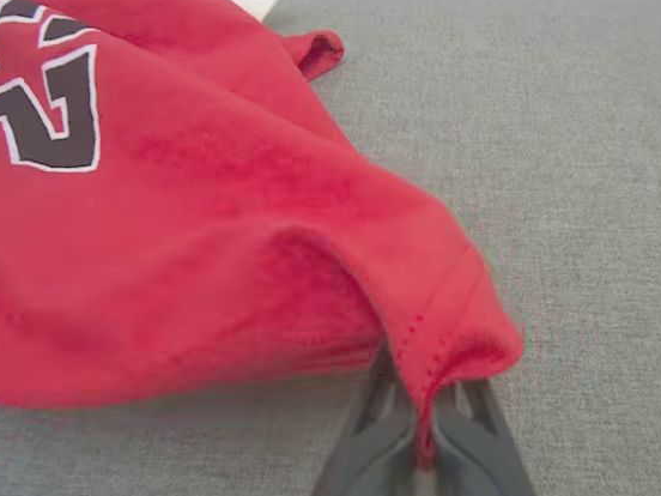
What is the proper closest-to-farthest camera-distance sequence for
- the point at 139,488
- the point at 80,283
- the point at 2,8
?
the point at 139,488 < the point at 80,283 < the point at 2,8

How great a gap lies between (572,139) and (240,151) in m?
0.134

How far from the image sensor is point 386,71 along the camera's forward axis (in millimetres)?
287

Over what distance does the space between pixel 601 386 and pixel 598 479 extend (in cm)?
2.8

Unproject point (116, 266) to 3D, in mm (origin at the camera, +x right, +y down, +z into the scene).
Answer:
(-57, 6, 175)

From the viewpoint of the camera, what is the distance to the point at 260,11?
1.060 feet

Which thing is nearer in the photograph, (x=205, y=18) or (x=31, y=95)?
(x=31, y=95)

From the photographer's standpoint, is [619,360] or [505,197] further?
[505,197]

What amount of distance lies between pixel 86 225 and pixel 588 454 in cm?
15.8

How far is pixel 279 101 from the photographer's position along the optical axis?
0.771 feet

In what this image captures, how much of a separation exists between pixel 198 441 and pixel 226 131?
0.299 ft

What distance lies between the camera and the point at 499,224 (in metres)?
0.200

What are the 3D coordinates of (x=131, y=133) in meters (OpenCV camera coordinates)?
(-0.061, -0.035, 0.206)

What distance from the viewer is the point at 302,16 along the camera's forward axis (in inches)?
13.77

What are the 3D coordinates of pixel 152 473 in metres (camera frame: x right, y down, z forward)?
(-0.045, 0.058, 0.154)

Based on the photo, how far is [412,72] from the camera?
28.6 cm

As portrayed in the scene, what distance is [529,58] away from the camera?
0.295m

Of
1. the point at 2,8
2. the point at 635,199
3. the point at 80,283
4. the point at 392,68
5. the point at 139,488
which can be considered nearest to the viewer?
the point at 139,488

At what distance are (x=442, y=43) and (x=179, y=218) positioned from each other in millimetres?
187

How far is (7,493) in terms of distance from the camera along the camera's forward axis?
0.156 metres

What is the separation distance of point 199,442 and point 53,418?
0.042 m

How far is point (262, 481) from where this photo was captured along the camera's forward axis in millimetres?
147

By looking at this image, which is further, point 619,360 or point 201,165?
point 201,165
